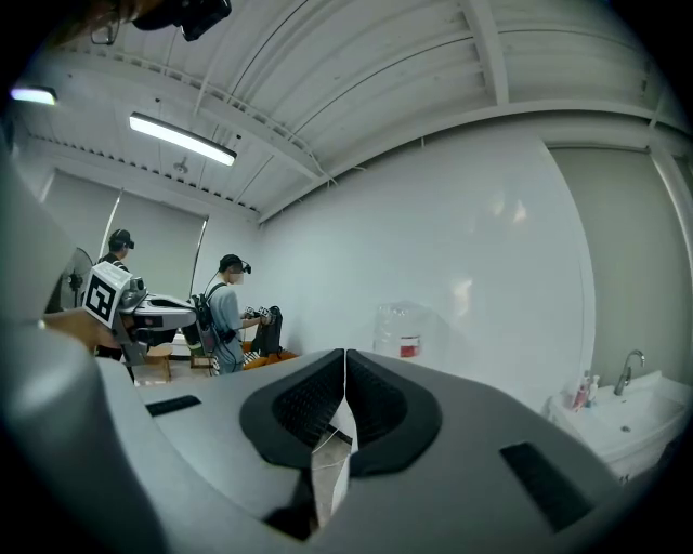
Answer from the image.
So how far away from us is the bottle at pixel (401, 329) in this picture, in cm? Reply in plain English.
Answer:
From where the picture was taken, the bottle at pixel (401, 329) is about 72.4 cm away.
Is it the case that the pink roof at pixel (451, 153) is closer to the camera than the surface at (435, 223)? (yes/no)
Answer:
I don't see any pink roof in this image.
